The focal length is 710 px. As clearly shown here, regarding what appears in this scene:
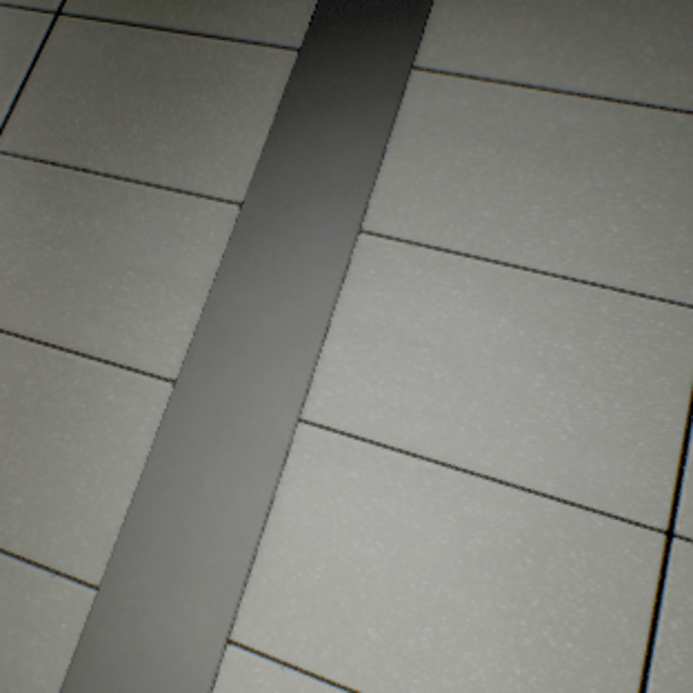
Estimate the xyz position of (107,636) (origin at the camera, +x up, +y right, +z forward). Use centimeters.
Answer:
(-61, -51, 144)

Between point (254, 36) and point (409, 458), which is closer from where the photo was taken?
point (409, 458)

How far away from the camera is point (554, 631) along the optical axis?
147 cm

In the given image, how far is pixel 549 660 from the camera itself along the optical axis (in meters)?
1.45

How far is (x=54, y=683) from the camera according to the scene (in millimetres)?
1441

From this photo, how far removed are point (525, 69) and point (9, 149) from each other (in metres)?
1.39

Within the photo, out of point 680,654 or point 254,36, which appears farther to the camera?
point 254,36

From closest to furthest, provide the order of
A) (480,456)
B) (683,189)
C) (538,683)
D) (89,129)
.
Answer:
(538,683)
(480,456)
(683,189)
(89,129)

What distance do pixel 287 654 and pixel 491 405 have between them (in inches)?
26.6

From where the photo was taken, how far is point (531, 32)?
6.26ft

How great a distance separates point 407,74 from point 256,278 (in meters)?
0.67

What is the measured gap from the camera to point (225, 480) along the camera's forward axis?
154 cm

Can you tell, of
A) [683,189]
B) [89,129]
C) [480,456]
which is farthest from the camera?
[89,129]

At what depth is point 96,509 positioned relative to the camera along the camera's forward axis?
155cm

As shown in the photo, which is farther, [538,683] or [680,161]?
[680,161]

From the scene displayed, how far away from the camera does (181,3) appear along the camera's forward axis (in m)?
1.99

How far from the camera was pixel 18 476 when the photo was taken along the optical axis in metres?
1.58

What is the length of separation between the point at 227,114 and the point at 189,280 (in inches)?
19.3

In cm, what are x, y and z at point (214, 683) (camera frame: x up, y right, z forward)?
(-68, -28, 143)

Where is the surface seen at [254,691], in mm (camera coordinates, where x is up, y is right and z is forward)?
(-696, -197, 1436)

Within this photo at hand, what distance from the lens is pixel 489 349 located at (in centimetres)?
165

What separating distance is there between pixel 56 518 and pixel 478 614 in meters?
0.93

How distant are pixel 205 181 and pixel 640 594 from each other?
1335mm
